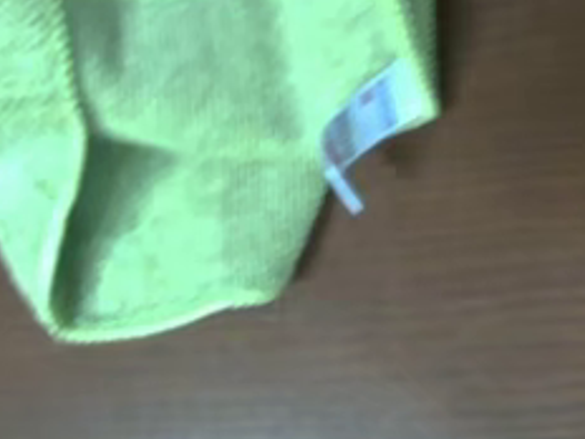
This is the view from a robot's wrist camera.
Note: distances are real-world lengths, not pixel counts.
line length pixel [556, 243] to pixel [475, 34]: 6.3 centimetres
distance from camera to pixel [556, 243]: 21.2 centimetres
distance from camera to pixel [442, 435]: 21.3 centimetres
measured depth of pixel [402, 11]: 19.7 centimetres
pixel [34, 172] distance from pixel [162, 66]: 4.7 centimetres
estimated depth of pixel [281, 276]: 22.0 centimetres
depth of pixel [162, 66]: 21.1 centimetres
